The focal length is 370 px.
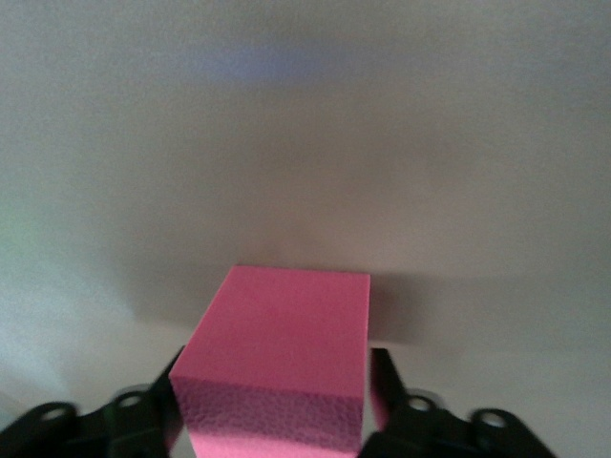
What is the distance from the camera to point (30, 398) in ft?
0.956

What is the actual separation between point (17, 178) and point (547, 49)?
18.8 centimetres

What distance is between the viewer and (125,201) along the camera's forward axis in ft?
0.482

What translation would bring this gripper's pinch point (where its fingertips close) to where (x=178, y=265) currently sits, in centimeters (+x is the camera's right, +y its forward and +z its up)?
(-4.8, 0.1, 4.8)

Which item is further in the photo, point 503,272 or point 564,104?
point 503,272

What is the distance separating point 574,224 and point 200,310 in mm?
160

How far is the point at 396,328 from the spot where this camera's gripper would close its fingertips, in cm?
5.4

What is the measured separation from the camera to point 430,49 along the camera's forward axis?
9.6 centimetres

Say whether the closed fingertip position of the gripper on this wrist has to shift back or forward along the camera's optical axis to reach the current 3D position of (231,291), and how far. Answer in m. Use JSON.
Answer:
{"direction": "back", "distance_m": 0.025}

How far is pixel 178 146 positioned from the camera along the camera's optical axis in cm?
12.7

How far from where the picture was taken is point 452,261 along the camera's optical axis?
0.139 metres

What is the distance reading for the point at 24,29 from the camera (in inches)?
4.35

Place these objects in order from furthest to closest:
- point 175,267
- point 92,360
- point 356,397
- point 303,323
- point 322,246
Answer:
1. point 92,360
2. point 175,267
3. point 322,246
4. point 303,323
5. point 356,397

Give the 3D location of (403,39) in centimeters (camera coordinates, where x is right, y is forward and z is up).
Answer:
(2.5, 9.6, 5.1)

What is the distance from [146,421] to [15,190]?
4.65 inches

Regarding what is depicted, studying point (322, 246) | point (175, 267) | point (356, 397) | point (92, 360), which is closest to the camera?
point (356, 397)

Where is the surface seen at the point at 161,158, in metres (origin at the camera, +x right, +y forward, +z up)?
(-0.052, 0.131, 0.026)

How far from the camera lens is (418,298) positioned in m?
0.153

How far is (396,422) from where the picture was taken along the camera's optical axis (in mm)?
100

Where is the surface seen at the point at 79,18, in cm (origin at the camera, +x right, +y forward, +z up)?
(-6.6, 10.6, 6.2)

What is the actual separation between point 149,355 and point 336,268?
140 millimetres

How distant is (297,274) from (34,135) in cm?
11.0

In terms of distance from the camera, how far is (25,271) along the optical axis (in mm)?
187

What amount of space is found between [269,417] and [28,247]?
147 mm

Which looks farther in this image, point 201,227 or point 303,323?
point 201,227

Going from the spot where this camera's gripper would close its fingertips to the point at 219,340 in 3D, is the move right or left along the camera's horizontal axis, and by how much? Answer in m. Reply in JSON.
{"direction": "left", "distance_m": 0.018}
